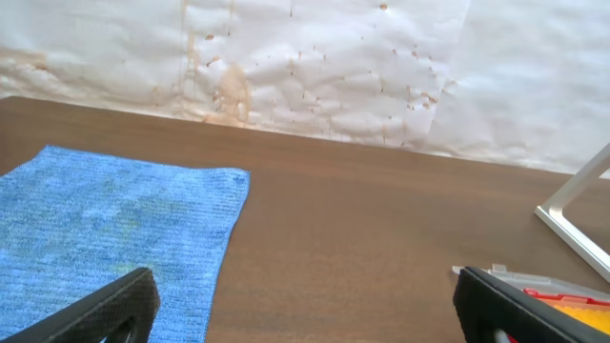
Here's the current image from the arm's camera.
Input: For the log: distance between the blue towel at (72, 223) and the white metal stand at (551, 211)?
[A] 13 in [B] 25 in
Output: B
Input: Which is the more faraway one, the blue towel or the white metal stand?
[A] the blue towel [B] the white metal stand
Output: B
